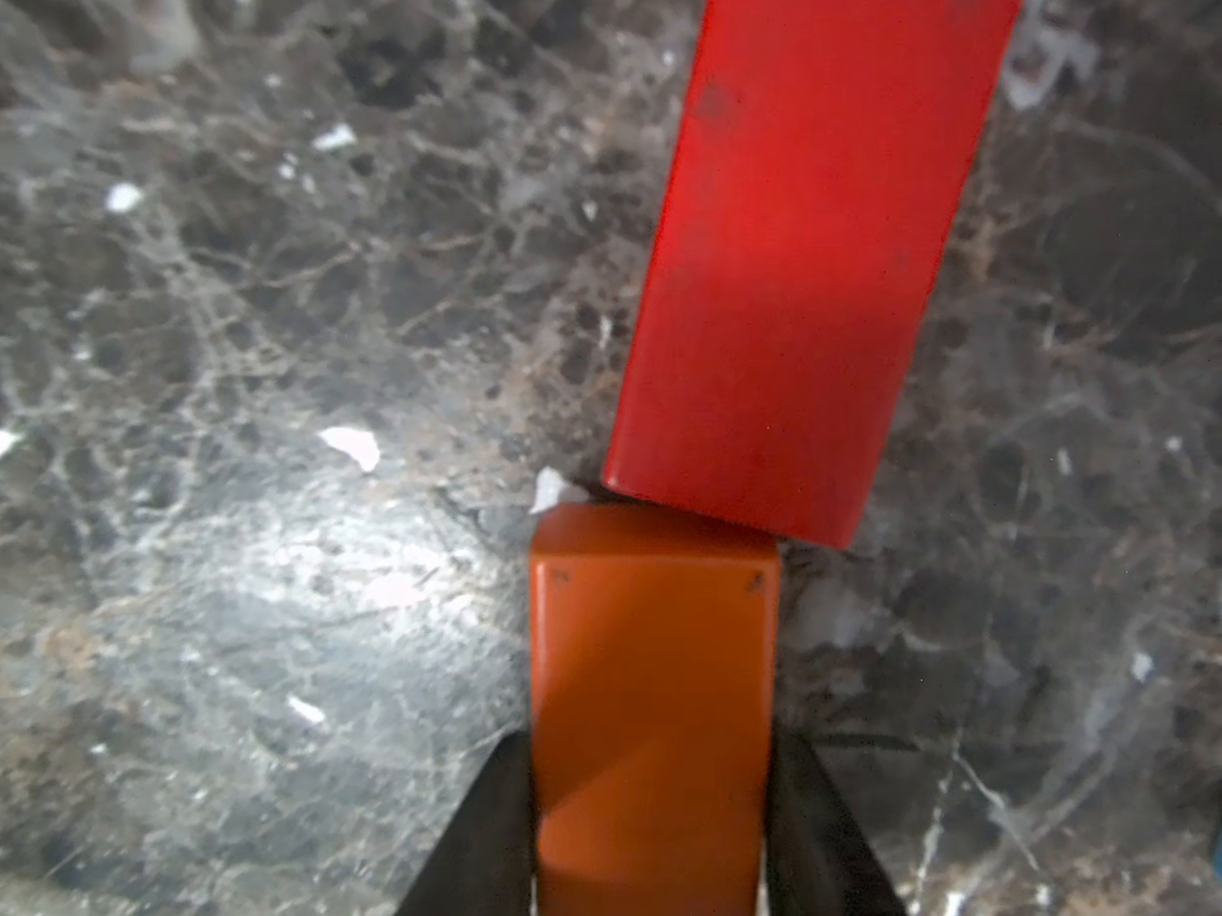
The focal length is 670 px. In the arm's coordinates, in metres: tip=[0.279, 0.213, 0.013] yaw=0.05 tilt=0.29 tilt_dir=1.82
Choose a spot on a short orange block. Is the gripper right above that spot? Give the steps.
Short orange block: at (650, 679)
Spot straight below the gripper: (647, 765)
Error right in the picture ~ 0.001 m
Error up in the picture ~ 0.020 m
Picture right, in the arm's axes = (cos(yaw), sin(yaw)) = (cos(0.05), sin(0.05)) = (0.999, 0.050)
Picture up, in the arm's axes = (-sin(yaw), cos(yaw)) = (-0.050, 0.999)
Move = error right * picture right + error up * picture up = 0.001 * (0.999, 0.050) + 0.020 * (-0.050, 0.999) = (0.000, 0.020) m
New position = tip + move = (0.279, 0.213) + (0.000, 0.020) = (0.279, 0.233) m
Distance to move = sqrt(0.000**2 + 0.020**2) = 0.02000 m
Lined up (within 0.02 m)? 0.02000 >= 0.02, so no
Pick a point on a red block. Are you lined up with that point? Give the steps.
Red block: at (815, 203)
Spot straight below the gripper: (647, 765)
Error right in the picture ~ 0.018 m
Error up in the picture ~ 0.071 m
Picture right, in the arm's axes = (cos(yaw), sin(yaw)) = (cos(0.05), sin(0.05)) = (0.999, 0.050)
Picture up, in the arm's axes = (-sin(yaw), cos(yaw)) = (-0.050, 0.999)
Move = error right * picture right + error up * picture up = 0.018 * (0.999, 0.050) + 0.071 * (-0.050, 0.999) = (0.014, 0.072) m
New position = tip + move = (0.279, 0.213) + (0.014, 0.072) = (0.293, 0.285) m
Distance to move = sqrt(0.014**2 + 0.072**2) = 0.073 m
Lined up (within 0.02 m)? 0.073 >= 0.02, so no
